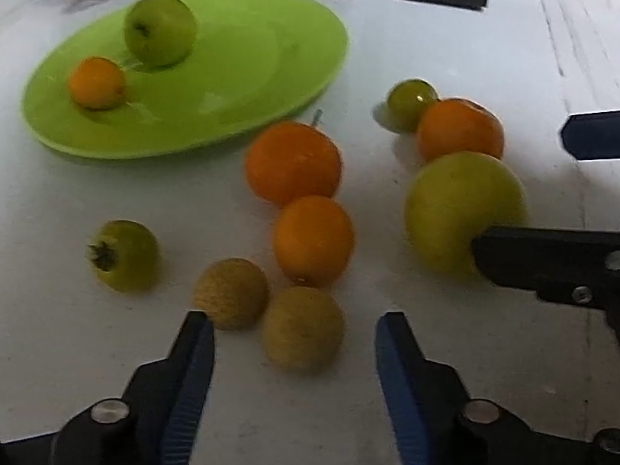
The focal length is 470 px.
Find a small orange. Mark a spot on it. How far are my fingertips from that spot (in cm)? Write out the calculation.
Where the fingertips would meet: at (294, 326), depth ≈ 13.1 cm
Small orange: at (314, 235), depth ≈ 17.1 cm
Ahead = object depth - fingertip depth = 17.1 - 13.1 = 4.0 cm
Right of the fingertips ≈ 0.7 cm
Down from the fingertips ≈ -2.3 cm
Straight-line distance = sqrt(ahead^2 + right^2 + down^2) = sqrt(4.0^2 + 0.7^2 + (-2.3)^2) = 4.7 cm
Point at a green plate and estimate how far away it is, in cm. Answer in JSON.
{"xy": [268, 49], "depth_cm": 31.5}
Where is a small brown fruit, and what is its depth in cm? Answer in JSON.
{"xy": [233, 290], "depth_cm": 16.2}
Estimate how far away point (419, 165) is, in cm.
23.2
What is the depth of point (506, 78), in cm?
28.8
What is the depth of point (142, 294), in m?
0.19
